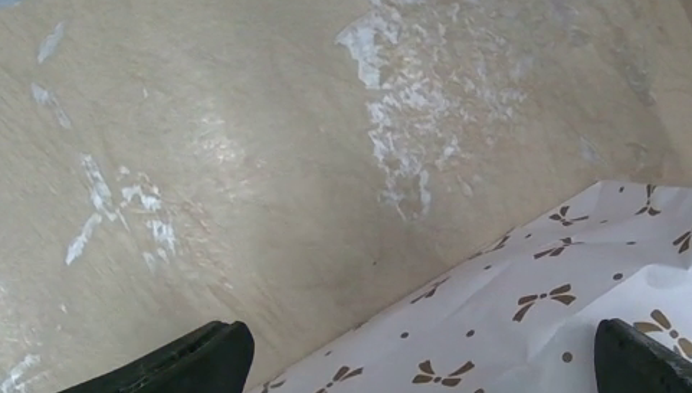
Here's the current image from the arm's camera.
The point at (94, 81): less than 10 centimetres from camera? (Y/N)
N
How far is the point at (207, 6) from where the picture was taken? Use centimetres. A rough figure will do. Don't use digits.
twenty-two centimetres
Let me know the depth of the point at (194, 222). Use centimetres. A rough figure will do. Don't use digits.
twenty-two centimetres
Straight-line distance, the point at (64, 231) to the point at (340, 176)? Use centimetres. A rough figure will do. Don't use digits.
nine centimetres
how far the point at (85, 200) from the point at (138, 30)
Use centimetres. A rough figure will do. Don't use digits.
six centimetres
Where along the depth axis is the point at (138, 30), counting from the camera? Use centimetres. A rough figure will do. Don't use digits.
twenty-two centimetres
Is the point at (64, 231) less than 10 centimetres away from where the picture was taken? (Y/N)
N
